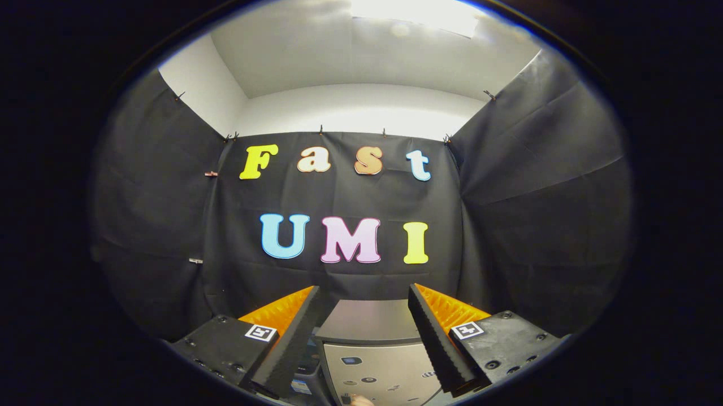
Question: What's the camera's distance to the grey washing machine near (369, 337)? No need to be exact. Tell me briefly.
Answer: Looks like 0.27 metres.

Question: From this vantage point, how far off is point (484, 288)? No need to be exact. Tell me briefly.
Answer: 0.78 metres from the camera.

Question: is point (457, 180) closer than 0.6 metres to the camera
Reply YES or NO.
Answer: NO.

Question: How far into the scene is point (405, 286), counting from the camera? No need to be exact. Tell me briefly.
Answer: Somewhere near 0.98 metres.

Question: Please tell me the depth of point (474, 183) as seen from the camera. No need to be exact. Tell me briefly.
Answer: 1.02 metres from the camera.

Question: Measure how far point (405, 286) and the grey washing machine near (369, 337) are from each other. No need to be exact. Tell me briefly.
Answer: Roughly 0.80 metres.

